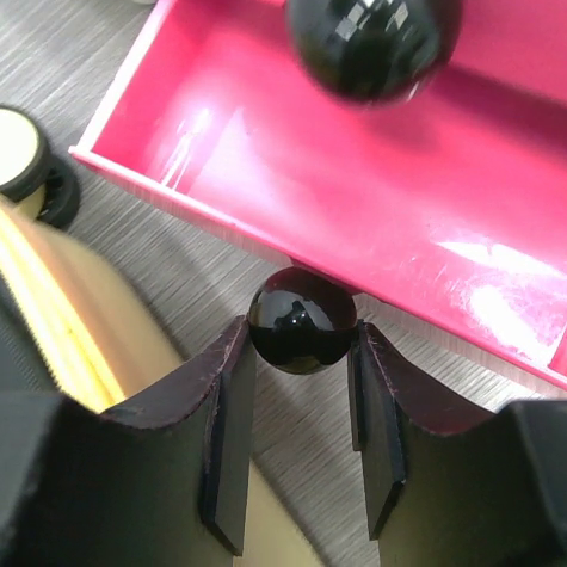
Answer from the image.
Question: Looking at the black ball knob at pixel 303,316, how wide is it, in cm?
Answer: 3 centimetres

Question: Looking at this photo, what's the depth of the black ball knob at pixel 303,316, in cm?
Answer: 13 centimetres

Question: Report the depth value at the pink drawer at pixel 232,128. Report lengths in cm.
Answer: 17 centimetres

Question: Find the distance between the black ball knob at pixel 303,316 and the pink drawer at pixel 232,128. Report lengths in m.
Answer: 0.08 metres

